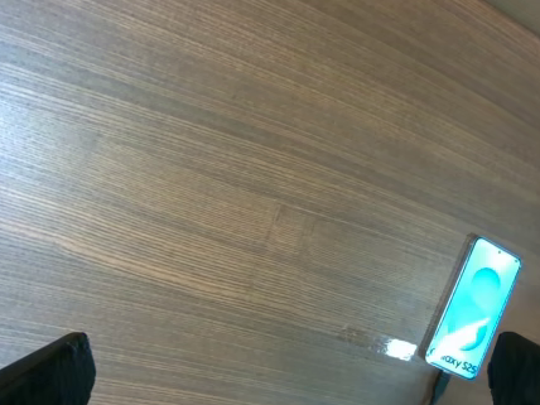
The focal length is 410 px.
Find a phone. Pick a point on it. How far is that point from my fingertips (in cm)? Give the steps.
Where the fingertips would meet: at (290, 355), depth ~ 9.5 cm
Phone: at (488, 271), depth ~ 44.5 cm
Forward = object depth - fingertip depth = 44.5 - 9.5 = 35.0 cm
Right of the fingertips ~ 21.3 cm
Down from the fingertips ~ 3.3 cm
Total distance = sqrt(forward**2 + right**2 + down**2) = sqrt(35.0**2 + 21.3**2 + 3.3**2) = 41.1 cm
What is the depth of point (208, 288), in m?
0.364
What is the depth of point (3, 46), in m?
0.312
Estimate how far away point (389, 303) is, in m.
0.418
